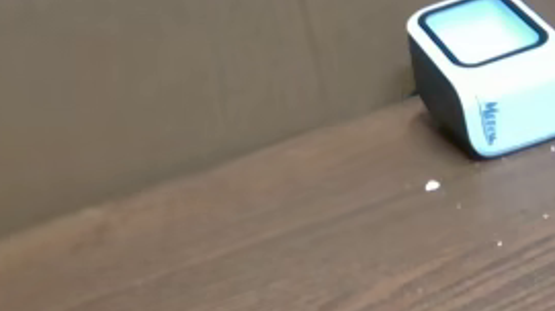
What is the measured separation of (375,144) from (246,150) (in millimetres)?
133

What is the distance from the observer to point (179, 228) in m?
0.54

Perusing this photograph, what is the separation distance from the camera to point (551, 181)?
46.3cm

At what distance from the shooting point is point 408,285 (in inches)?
15.62

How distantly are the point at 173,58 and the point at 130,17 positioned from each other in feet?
0.17

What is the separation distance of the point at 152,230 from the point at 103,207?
8.8cm

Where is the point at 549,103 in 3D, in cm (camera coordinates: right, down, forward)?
(19.3, -3.5, 50.4)

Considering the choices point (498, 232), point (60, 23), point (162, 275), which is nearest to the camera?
point (498, 232)

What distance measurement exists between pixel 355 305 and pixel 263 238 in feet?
0.38

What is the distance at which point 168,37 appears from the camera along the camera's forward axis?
599 millimetres

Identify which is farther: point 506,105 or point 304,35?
point 304,35

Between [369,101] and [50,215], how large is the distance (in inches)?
12.90

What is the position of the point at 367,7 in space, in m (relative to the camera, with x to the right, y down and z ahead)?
(0.078, -0.131, 0.628)

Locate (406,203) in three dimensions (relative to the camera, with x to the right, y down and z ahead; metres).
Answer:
(0.090, 0.035, 0.481)

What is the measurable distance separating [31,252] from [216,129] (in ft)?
0.67

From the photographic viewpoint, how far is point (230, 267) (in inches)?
18.17

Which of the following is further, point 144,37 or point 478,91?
point 144,37

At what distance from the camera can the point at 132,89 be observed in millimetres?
607

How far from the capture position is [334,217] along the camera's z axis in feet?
1.60

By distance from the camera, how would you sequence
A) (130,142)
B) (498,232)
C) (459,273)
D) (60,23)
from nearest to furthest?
(459,273) → (498,232) → (60,23) → (130,142)

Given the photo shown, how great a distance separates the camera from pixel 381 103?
26.10 inches

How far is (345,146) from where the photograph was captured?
0.59 meters

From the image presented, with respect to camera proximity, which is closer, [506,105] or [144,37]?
[506,105]
